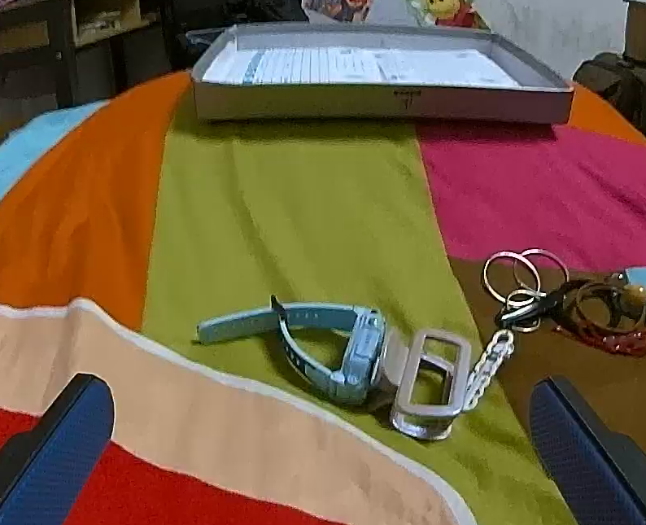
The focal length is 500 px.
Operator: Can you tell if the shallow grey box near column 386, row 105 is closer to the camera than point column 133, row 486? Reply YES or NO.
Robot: NO.
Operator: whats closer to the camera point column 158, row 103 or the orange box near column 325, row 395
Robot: No orange box in this image.
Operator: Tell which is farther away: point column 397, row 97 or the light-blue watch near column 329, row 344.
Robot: Point column 397, row 97.
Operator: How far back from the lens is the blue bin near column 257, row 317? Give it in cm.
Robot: Not in view.
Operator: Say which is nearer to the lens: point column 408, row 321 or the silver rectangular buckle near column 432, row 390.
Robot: The silver rectangular buckle near column 432, row 390.
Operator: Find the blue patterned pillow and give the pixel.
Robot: No blue patterned pillow visible.
